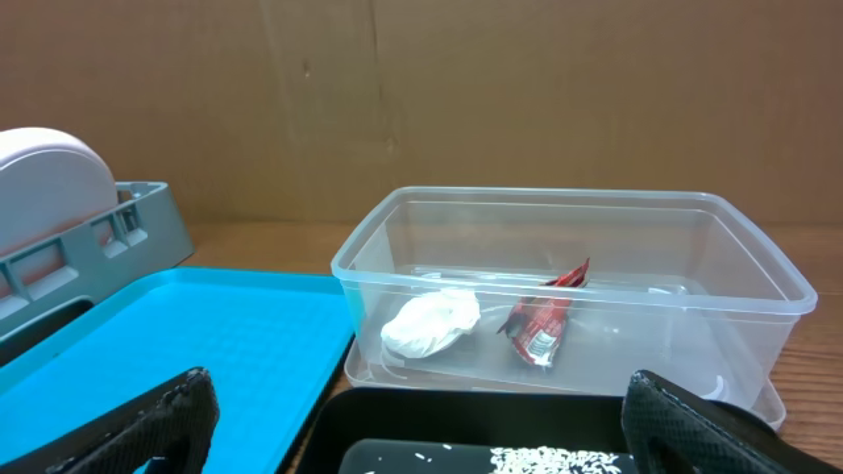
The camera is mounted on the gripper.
The jaws are nearer to one of the white tissue near (x=437, y=316) and the red snack wrapper near (x=534, y=327), namely the red snack wrapper.
